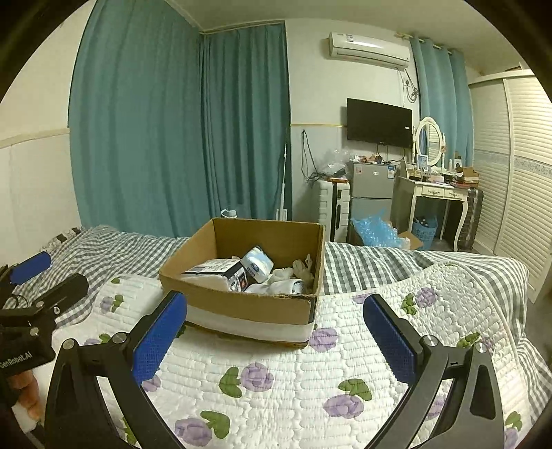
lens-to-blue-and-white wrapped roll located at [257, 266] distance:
0.36 m
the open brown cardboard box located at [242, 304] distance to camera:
0.24 m
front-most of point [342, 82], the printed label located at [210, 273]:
the printed label located at [210, 273]
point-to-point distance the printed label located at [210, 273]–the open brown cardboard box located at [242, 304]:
0.07 m
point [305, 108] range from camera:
1.88 m
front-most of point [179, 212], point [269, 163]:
point [179, 212]
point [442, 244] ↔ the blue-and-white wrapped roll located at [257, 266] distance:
2.43 m
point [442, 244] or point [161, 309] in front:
point [161, 309]
